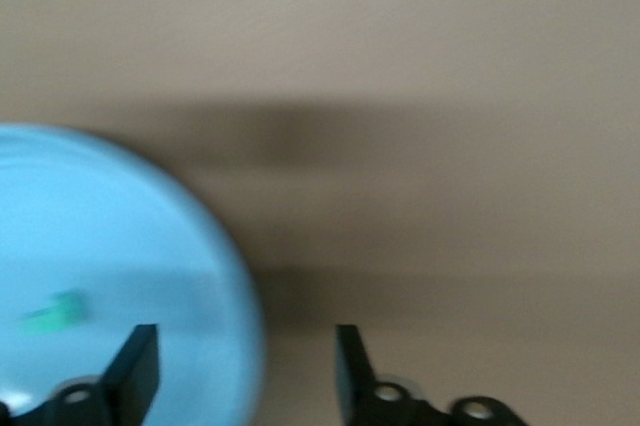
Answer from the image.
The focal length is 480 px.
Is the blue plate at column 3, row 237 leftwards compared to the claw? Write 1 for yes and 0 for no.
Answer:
1
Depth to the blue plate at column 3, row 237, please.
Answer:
around 21.4 centimetres
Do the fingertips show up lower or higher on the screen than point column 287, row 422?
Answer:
higher
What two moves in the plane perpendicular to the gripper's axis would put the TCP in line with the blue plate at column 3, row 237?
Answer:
left: 11.3 centimetres, up: 2.6 centimetres
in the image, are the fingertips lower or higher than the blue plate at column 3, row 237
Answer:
lower
